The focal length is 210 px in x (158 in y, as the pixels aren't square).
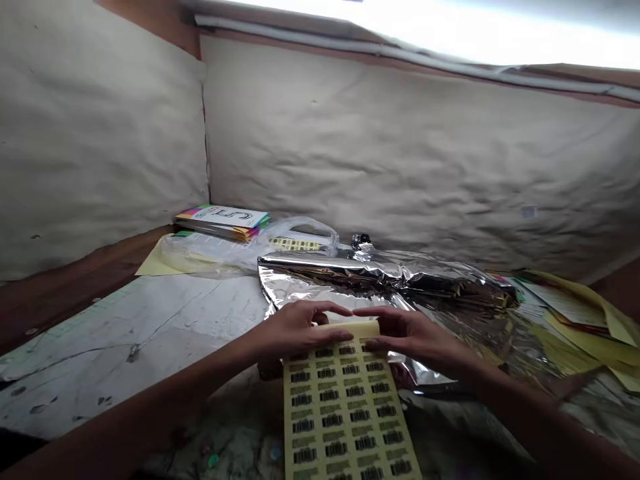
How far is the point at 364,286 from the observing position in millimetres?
497

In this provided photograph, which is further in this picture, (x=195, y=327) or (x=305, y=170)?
(x=305, y=170)

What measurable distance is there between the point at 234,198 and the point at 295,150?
0.895 ft

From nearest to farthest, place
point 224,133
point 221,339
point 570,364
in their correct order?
point 221,339 → point 570,364 → point 224,133

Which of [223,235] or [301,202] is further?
[301,202]

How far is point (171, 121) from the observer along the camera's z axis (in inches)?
16.38

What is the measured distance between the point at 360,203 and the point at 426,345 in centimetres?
45.3

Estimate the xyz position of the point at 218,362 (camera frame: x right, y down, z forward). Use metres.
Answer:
(-0.106, 0.169, 0.217)

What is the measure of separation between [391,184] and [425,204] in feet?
0.38

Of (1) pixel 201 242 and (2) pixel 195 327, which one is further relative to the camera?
(1) pixel 201 242

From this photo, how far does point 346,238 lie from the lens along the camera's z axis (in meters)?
0.67

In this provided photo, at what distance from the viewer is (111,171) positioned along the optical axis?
344 mm

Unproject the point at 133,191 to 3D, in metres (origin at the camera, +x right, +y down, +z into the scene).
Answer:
(-0.357, -0.122, 0.396)

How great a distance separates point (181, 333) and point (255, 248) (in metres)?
0.25

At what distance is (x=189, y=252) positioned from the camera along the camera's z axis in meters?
0.48

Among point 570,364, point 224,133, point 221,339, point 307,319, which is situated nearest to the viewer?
point 307,319

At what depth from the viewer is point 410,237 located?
2.051 ft

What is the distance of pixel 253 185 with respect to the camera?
1.970ft

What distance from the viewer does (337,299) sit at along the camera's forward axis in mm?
452

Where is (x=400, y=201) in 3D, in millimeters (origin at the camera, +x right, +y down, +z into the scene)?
(218, -138, 561)

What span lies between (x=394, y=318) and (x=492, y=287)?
35.3cm

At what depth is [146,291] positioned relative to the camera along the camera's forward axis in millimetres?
379

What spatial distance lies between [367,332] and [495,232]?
0.54m
